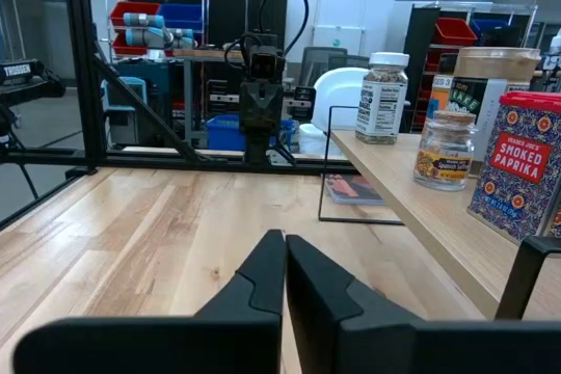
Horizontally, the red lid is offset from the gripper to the right.
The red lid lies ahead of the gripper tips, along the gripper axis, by 79 millimeters.
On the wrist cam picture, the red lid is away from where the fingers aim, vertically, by 37 millimeters up.
